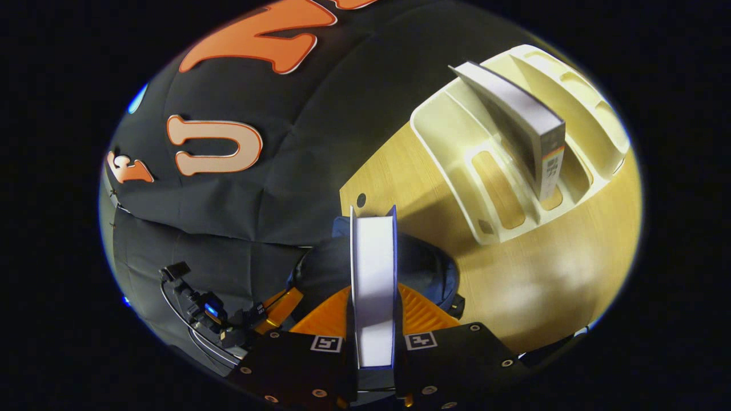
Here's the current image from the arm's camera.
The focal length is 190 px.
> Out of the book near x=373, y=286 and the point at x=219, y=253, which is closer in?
the book near x=373, y=286
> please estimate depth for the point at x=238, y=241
64.2 cm
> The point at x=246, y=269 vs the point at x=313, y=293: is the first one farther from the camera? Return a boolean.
true
